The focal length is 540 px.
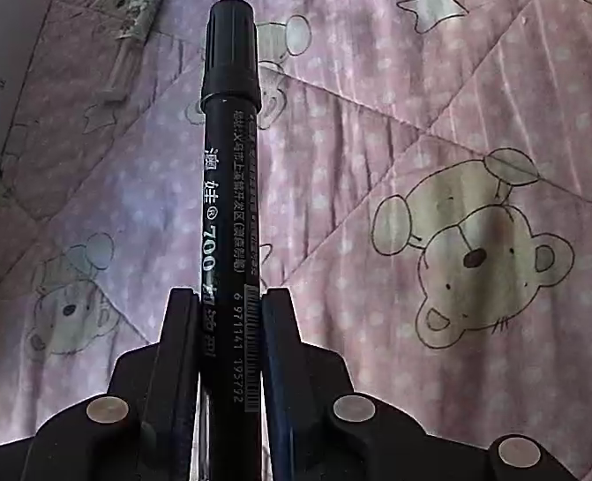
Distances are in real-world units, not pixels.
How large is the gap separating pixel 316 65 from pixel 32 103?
19.6 centimetres

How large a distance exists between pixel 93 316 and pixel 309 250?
0.340ft

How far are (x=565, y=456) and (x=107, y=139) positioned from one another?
0.239m

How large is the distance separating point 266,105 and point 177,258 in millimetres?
72

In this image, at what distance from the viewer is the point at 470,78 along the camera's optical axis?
180 millimetres

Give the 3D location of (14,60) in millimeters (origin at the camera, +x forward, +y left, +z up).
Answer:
(306, 183, 115)

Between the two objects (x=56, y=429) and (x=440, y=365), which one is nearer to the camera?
(x=56, y=429)

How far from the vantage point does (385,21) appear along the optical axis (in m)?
0.202

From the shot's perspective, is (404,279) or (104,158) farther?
(104,158)

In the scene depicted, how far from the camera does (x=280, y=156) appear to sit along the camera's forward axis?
206mm

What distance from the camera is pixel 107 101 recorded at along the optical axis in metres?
0.265

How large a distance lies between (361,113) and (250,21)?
0.066m

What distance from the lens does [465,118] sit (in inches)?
6.96

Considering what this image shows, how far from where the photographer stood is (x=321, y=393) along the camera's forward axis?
9.1 cm

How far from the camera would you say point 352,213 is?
18.7cm

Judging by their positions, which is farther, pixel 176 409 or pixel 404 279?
pixel 404 279

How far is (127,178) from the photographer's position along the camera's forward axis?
24.1 cm

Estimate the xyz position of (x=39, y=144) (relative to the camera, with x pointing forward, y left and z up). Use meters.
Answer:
(0.284, 0.147, 0.053)

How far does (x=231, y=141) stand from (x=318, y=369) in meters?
0.061

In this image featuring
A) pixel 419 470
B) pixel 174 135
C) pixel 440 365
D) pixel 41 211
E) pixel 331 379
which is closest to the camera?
pixel 419 470

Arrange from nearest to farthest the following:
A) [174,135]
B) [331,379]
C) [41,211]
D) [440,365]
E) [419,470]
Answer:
[419,470], [331,379], [440,365], [174,135], [41,211]

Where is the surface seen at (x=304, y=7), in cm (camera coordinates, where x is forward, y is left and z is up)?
(22.3, -0.6, 10.1)

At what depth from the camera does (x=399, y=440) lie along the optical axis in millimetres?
78
